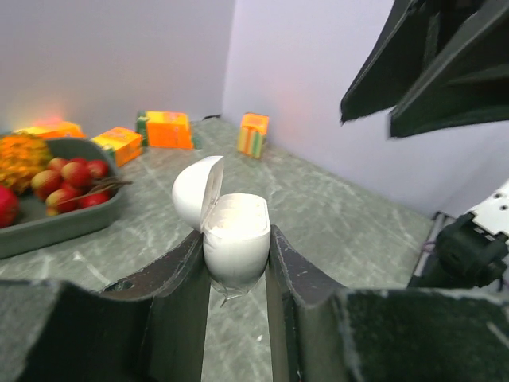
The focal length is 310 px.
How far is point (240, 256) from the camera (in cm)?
10.3
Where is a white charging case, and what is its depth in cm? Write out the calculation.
Position in the image: (232, 220)
Edge pixels: (198, 161), (259, 278)
Size in pixels = √((259 - 198)² + (278 - 161)²) = 132 px
Real size ≈ 4.8 cm
Depth = focal length × real size / size in pixels = 310 × 4.8 / 132 = 11.3 cm
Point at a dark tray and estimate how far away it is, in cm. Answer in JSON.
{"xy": [36, 231], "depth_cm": 43.5}
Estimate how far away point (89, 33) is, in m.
0.644
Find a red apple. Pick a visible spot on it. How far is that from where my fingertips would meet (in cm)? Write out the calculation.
Where the fingertips would meet: pixel (241, 230), depth ≈ 14.9 cm
Red apple: pixel (75, 173), depth ≈ 50.2 cm
Ahead = object depth - fingertip depth = 50.2 - 14.9 = 35.3 cm
Right of the fingertips ≈ -28.4 cm
Down from the fingertips ≈ -5.0 cm
Distance = √(ahead² + right² + down²) = √(35.3² + (-28.4)² + (-5.0)²) = 45.6 cm
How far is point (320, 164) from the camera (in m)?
0.896
